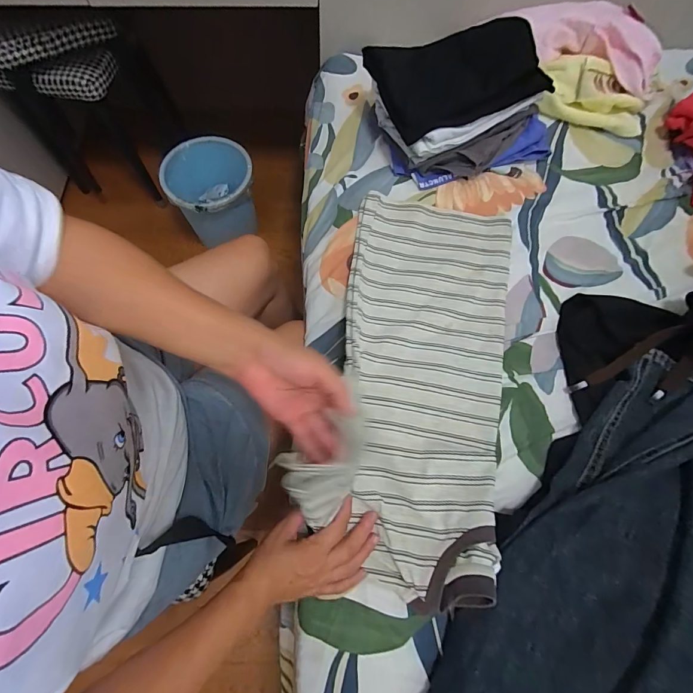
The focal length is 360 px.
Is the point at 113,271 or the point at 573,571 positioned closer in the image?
the point at 113,271

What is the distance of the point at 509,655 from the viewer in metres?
0.406

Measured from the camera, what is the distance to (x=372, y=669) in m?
0.420

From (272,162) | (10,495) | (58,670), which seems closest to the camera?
(10,495)

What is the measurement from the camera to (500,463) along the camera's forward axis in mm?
483

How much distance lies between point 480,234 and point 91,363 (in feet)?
1.769

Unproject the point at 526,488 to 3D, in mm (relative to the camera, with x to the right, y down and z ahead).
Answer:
(218, 169, 471)

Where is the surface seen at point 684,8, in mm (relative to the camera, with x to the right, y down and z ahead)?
(608, -615, 642)

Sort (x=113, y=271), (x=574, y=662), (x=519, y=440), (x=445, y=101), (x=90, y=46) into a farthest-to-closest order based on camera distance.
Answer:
(x=90, y=46) → (x=445, y=101) → (x=519, y=440) → (x=574, y=662) → (x=113, y=271)

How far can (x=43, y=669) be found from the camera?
0.618 feet

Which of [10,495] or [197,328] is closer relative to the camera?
[10,495]

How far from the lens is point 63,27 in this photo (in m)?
0.732

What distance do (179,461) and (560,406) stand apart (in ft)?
1.594

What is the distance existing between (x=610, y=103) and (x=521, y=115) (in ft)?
0.674

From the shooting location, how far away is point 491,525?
1.393 ft

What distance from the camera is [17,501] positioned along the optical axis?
0.179 m

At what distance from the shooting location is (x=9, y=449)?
18.1cm

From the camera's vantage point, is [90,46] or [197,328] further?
[90,46]

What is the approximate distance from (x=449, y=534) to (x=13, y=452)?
412 millimetres

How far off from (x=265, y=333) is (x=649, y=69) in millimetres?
809

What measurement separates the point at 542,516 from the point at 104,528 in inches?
16.44

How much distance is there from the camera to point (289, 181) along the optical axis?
124.4cm

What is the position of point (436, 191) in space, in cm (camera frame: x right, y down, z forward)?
(14.8, -26.2, 59.4)
